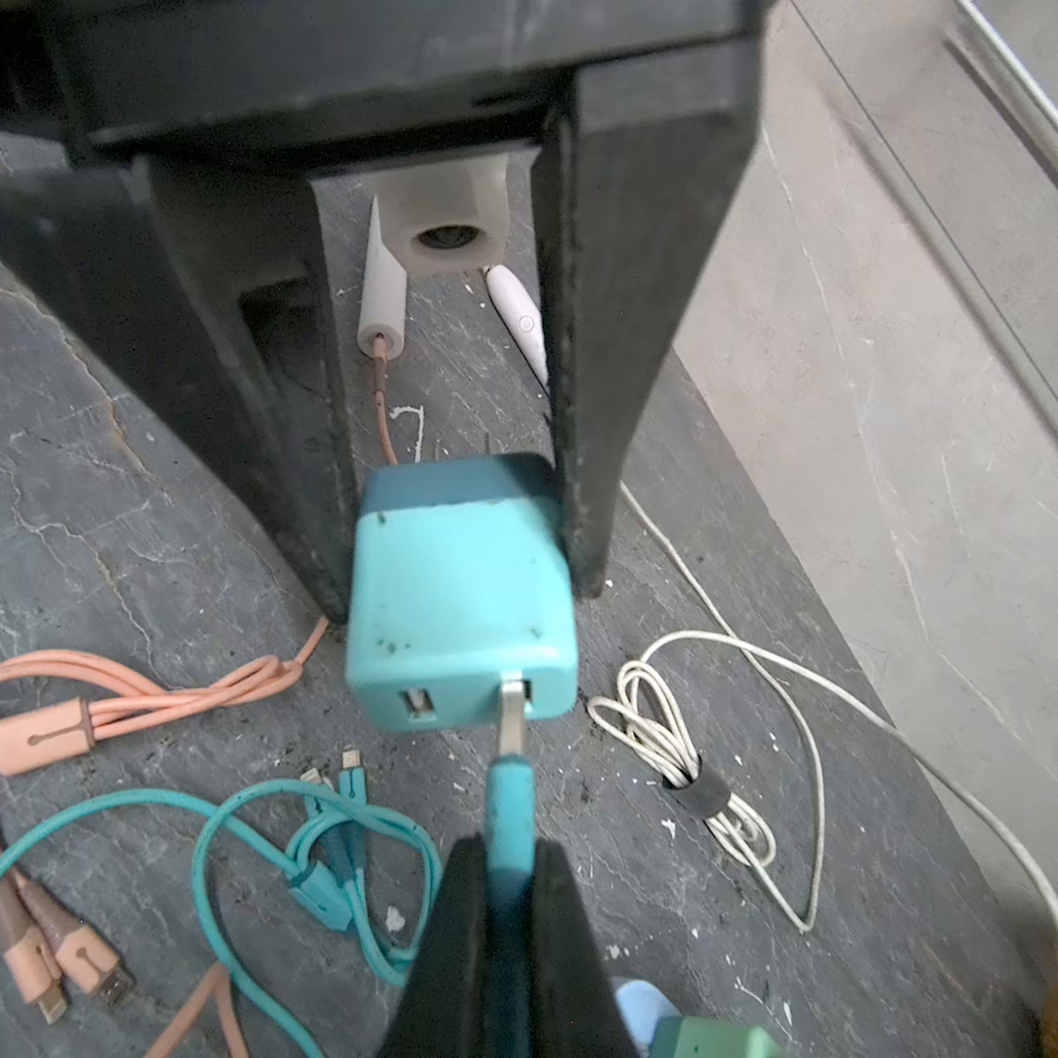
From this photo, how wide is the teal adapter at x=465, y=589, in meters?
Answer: 0.039 m.
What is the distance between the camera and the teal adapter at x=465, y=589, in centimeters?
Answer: 10.4 cm.
